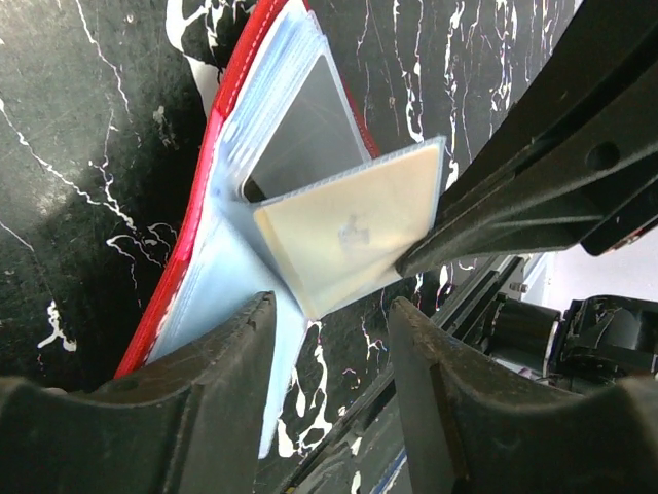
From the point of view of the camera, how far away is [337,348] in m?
0.236

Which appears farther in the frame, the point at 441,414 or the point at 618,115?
the point at 618,115

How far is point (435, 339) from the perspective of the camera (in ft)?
0.333

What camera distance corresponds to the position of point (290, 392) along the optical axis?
0.210 meters

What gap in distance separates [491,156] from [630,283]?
599 mm

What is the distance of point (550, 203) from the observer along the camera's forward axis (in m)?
0.165

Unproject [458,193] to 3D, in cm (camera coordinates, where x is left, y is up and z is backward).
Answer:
(-4.7, 1.9, -16.1)

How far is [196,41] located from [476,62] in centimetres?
23.6

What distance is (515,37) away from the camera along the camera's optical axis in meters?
0.364

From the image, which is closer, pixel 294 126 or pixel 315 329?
pixel 294 126

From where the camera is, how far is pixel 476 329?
40.9 cm

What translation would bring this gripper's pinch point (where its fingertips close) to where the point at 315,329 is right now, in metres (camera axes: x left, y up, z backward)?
(0.007, -0.021, -0.067)

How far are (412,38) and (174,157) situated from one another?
6.29 inches

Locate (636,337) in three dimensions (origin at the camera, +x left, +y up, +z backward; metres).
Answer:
(-0.250, -0.073, -0.351)

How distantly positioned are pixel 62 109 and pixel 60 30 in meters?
0.019

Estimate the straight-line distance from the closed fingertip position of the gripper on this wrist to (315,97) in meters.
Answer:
0.073

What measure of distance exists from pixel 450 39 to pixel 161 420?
0.281 m

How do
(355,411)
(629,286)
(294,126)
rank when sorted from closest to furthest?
(294,126) < (355,411) < (629,286)

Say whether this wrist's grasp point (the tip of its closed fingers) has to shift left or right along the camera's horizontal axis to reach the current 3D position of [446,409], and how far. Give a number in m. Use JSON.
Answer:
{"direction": "right", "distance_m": 0.019}

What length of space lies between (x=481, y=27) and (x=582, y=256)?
465mm

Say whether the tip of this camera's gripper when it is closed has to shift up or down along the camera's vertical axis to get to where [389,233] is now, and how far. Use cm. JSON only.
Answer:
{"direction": "up", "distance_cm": 2.4}

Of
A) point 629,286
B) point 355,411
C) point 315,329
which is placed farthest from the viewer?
point 629,286

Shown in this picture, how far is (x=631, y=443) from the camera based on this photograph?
0.109ft

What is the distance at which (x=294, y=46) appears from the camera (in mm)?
141

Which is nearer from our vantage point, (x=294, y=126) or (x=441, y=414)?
(x=441, y=414)

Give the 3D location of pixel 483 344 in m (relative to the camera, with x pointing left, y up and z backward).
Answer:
(-0.148, -0.093, -0.421)

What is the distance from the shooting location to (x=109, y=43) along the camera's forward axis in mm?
118
